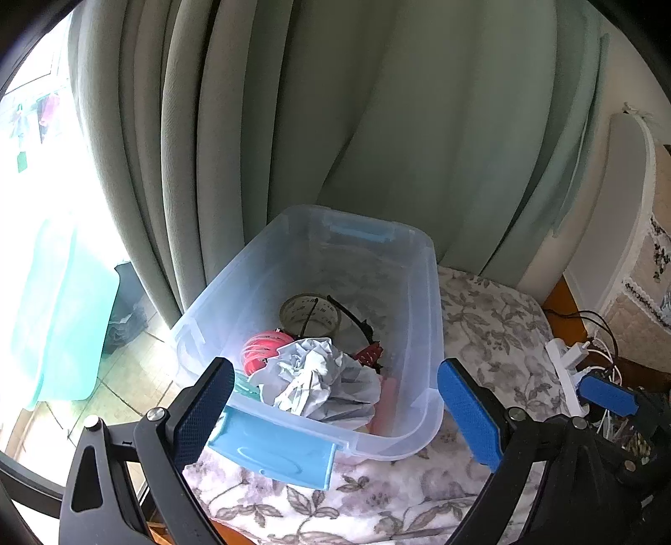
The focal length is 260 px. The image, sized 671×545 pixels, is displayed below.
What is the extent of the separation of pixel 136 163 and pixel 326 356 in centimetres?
28.4

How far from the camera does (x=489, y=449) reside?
60mm

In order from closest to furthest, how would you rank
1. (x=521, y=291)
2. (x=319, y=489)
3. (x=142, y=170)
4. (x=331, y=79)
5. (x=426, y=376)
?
(x=319, y=489) < (x=426, y=376) < (x=142, y=170) < (x=331, y=79) < (x=521, y=291)

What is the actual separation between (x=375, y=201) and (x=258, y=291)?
0.310 m

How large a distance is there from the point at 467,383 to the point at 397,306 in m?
0.380

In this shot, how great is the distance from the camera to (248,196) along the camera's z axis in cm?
36.6

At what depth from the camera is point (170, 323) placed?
0.372 metres

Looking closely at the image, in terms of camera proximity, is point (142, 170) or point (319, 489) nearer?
point (319, 489)

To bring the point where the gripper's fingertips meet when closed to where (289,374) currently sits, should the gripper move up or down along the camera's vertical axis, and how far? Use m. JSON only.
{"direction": "down", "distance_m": 0.032}

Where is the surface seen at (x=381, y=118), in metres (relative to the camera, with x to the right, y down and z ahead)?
(0.080, -0.289, 0.366)

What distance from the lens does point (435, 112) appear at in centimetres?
33.5

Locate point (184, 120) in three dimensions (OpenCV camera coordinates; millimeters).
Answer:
(-137, -154, 169)

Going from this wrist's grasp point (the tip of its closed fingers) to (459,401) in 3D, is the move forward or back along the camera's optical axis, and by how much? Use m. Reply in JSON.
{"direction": "back", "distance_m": 0.043}

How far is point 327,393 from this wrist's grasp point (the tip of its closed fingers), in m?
0.044

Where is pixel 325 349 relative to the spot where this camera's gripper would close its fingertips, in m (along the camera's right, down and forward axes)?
(-0.006, 0.012, 0.065)

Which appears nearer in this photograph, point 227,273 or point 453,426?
point 227,273

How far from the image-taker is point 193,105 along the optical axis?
0.553 ft

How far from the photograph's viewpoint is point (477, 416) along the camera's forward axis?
0.072 m

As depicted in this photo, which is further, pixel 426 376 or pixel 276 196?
pixel 276 196

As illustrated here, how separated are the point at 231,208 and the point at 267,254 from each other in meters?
0.072

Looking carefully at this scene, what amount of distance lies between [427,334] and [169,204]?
0.896ft

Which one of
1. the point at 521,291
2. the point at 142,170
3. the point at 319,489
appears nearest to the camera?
the point at 319,489

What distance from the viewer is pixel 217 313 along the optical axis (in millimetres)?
225

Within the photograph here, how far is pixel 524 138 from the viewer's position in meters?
0.305

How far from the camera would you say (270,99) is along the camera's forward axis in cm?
30.0

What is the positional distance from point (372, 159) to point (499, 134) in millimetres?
245

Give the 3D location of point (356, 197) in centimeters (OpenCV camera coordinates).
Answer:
(4.5, -18.2, 49.3)
